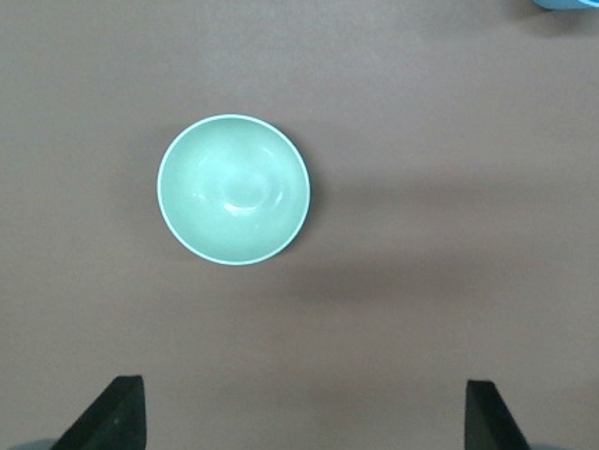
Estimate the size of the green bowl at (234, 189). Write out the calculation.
True size ≈ 13.5 cm
Edge pixels: (158, 189), (309, 189)
Size in pixels = 309 - 158 = 151 px
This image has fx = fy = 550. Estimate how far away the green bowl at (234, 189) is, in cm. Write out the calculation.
Distance = focal length * true size / size in pixels = 550 * 13.5 / 151 = 49.2 cm
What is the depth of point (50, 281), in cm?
55.1
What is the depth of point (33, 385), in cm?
57.1
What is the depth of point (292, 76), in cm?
51.6
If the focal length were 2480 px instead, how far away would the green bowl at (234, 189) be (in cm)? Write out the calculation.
Distance = focal length * true size / size in pixels = 2480 * 13.5 / 151 = 221.7 cm
